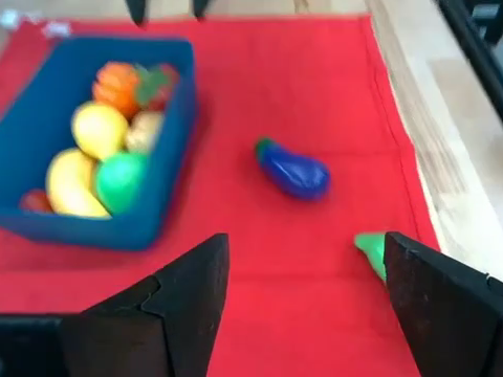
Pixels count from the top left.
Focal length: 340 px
### Advance the TCP 80 mm along its approach direction: would it remain short of the yellow lemon at [100, 126]? (Y/N)
Y

### What's the forward offset of the red cloth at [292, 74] from the fingertips along the tool axis, in millimeters?
290 mm

### side-to-side offset of the yellow lemon at [100, 126] from fingertips
Give it in millimeters.
Left 143 mm

### Does the ray from the fingers go within 36 mm of the red cloth? (Y/N)
N

